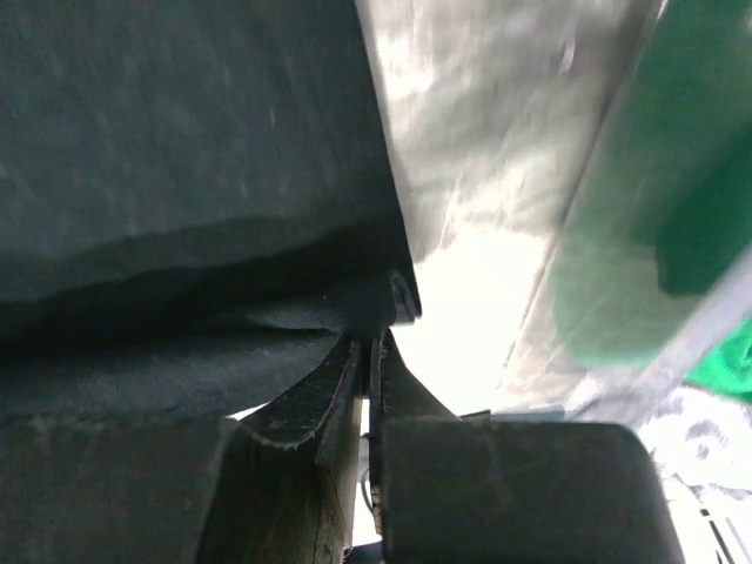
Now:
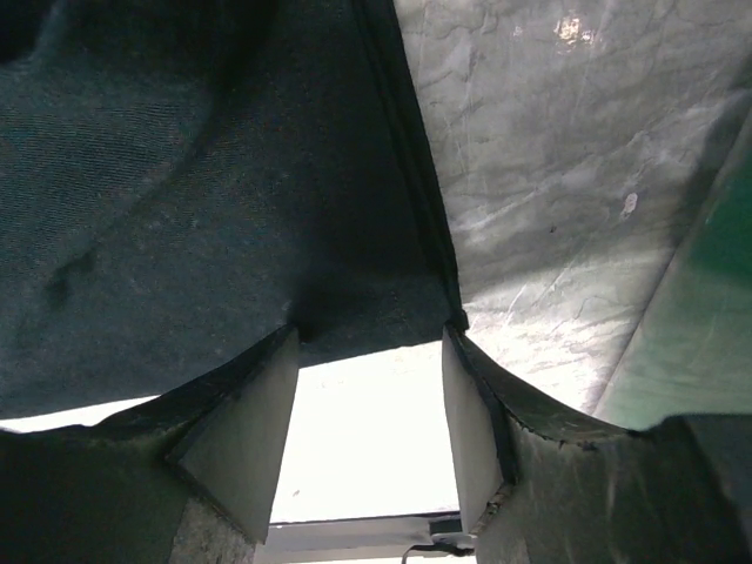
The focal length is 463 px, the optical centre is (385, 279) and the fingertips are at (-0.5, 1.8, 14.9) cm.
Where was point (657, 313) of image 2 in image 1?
[591, 179]
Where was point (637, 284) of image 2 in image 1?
[574, 150]
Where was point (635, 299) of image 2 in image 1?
[572, 166]
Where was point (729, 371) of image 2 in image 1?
[654, 233]
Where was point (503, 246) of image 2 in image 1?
[448, 113]
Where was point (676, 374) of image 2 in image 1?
[608, 244]
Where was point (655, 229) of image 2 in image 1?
[591, 84]
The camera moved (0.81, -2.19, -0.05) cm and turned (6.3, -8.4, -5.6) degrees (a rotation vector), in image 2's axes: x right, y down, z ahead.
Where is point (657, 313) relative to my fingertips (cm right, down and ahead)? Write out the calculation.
In image 1: (591, 179)
Lens distortion: small
Without the rotation = (591, 179) rotated by (-6.3, 8.4, 5.6) degrees = (682, 251)
Disparity in y = 251 − 313 = -62 px
Pixels from centre = 251 − 279 = -28 px
Depth = (focal length × move down − pixels from centre × move ahead) / disparity = (463 × (-2.19) − (-28) × (-0.05)) / (-62) = (-1013.97 − 1.4) / (-62) = -1015.37 / (-62) = 16.4 cm
Right of the camera = (x − centre x) × depth / focal length = (657 − 385) × 16.4 / 463 = 9.6 cm
Down from the camera = (y − centre y) × depth / focal length = (313 − 279) × 16.4 / 463 = 1.2 cm
Offset = (right, down, depth) − fingertips = (9.6, 1.2, 16.4) − (-0.5, 1.8, 14.9) = (10.1, -0.6, 1.5) cm
Would closing now pinch that exact spot? no
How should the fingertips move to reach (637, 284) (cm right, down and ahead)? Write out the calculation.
In image 1: (574, 150)
Lens distortion: small
Without the rotation = (574, 150) rotated by (-6.3, 8.4, 5.6) degrees = (663, 219)
Disparity in y = 219 − 284 = -65 px
Pixels from centre = 219 − 279 = -60 px
Depth = (focal length × move down − pixels from centre × move ahead) / disparity = (463 × (-2.19) − (-60) × (-0.05)) / (-65) = (-1013.97 − 3) / (-65) = -1016.97 / (-65) = 15.6 cm
Right of the camera = (x − centre x) × depth / focal length = (637 − 385) × 15.6 / 463 = 8.5 cm
Down from the camera = (y − centre y) × depth / focal length = (284 − 279) × 15.6 / 463 = 0.2 cm
Offset = (right, down, depth) − fingertips = (8.5, 0.2, 15.6) − (-0.5, 1.8, 14.9) = (9.0, -1.6, 0.7) cm
Would closing now pinch that exact spot? no
